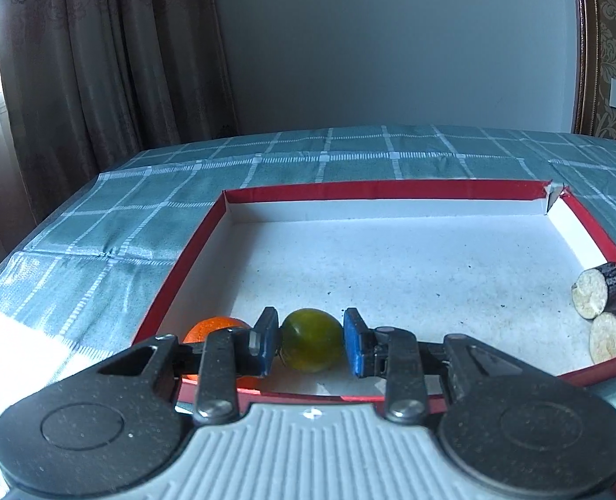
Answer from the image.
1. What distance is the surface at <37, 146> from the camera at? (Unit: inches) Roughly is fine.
23 inches
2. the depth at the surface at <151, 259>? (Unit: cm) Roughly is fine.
27 centimetres
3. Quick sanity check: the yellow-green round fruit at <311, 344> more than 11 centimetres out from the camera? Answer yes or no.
Yes
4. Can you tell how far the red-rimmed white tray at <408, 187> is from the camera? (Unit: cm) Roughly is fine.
27 centimetres
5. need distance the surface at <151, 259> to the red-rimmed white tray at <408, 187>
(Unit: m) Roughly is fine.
0.24 metres
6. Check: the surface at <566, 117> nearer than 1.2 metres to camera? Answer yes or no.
Yes
